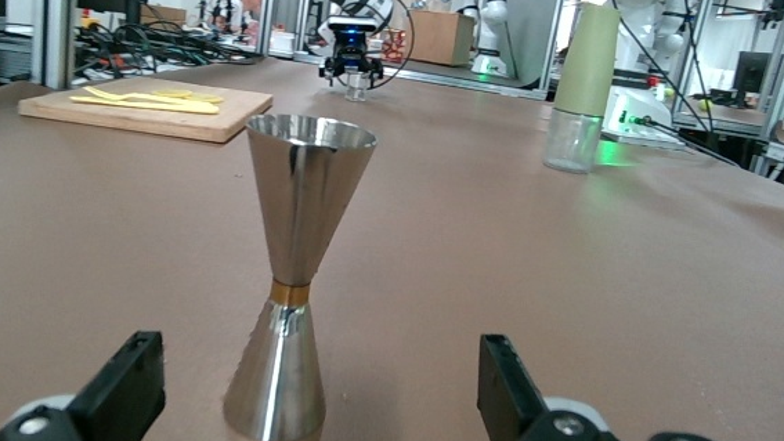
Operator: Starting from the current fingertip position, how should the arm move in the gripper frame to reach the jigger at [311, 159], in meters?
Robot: 0.004 m to the left, 0.055 m up and 0.014 m forward in the hand's frame.
